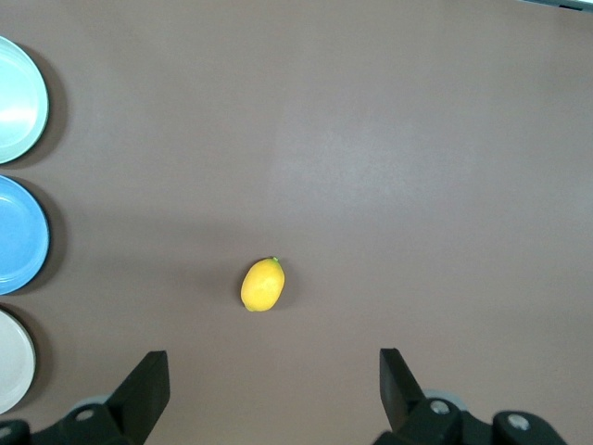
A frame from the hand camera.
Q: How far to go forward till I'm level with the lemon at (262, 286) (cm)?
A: 36.0 centimeters
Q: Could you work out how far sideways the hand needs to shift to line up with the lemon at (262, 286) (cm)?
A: Left by 3.9 centimeters
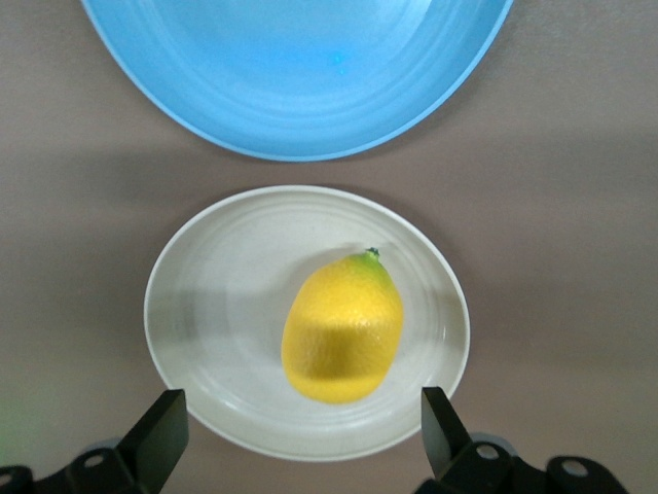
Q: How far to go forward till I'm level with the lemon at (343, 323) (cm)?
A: 3.6 centimeters
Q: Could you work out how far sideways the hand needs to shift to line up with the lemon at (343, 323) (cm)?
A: Right by 1.7 centimeters
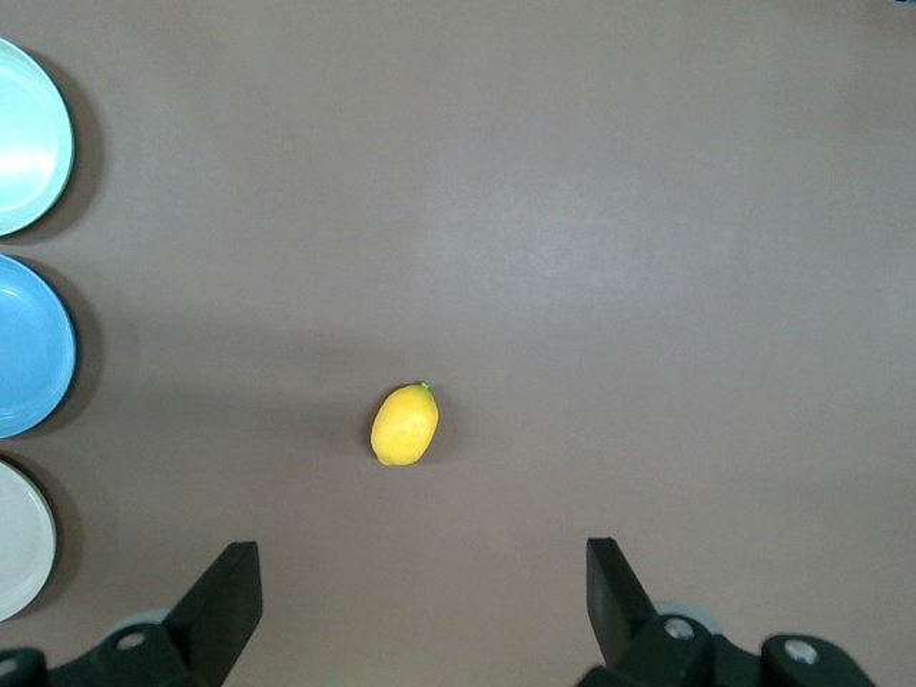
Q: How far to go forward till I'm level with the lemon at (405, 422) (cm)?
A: 36.5 centimeters
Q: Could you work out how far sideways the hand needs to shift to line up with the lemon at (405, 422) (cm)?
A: Left by 3.9 centimeters
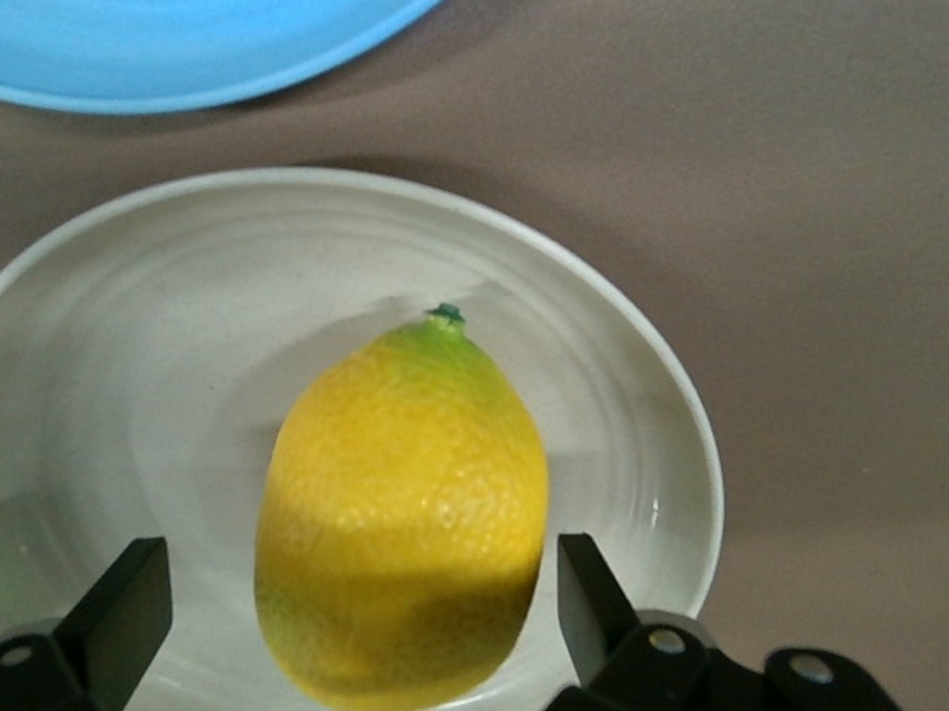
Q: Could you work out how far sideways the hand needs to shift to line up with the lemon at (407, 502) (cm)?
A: Right by 1.0 centimeters
